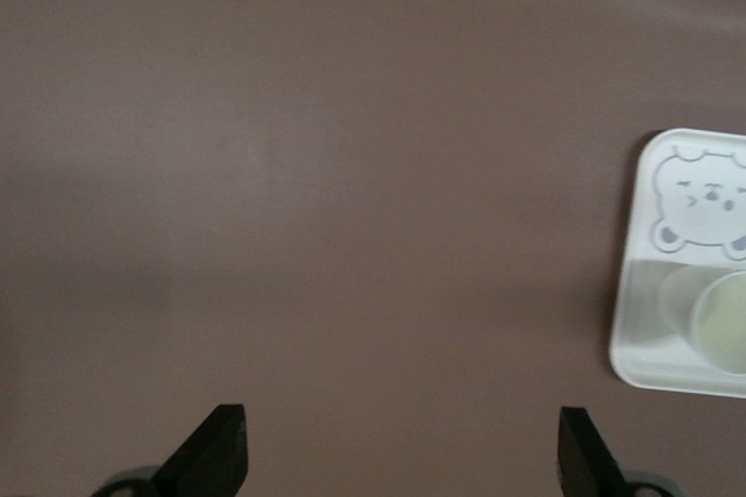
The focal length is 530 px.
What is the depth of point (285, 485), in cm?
47.3
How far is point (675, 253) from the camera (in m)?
0.449
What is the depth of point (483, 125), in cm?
44.0
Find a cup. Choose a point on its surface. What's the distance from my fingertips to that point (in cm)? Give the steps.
Where the fingertips would meet: at (402, 435), depth ≈ 16.4 cm
Cup: at (734, 314), depth ≈ 37.3 cm
Ahead = object depth - fingertip depth = 37.3 - 16.4 = 20.9 cm
Right of the fingertips ≈ 22.2 cm
Down from the fingertips ≈ -0.6 cm
Distance = √(ahead² + right² + down²) = √(20.9² + 22.2² + (-0.6)²) = 30.5 cm
